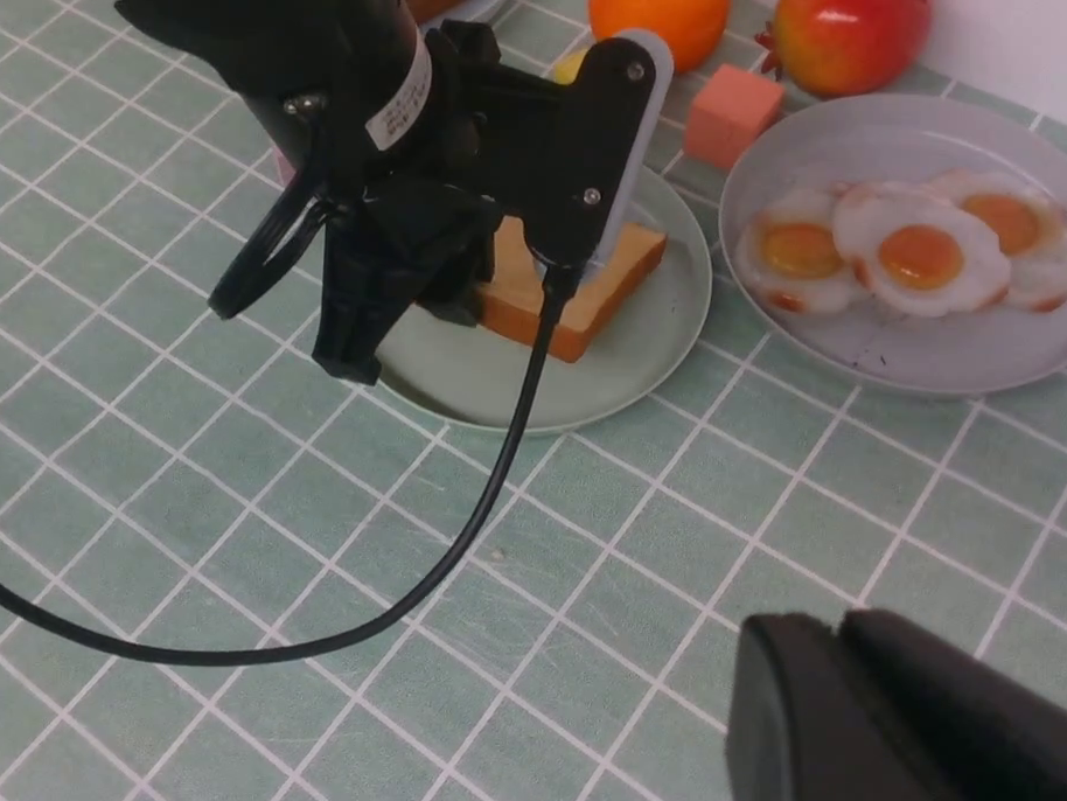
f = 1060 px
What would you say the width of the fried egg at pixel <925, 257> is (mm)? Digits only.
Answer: 89
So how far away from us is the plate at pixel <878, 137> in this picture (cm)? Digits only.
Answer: 56.1
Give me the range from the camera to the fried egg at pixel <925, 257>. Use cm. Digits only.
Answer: 50.8
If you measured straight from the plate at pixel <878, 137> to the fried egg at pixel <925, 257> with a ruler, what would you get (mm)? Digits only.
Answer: 90
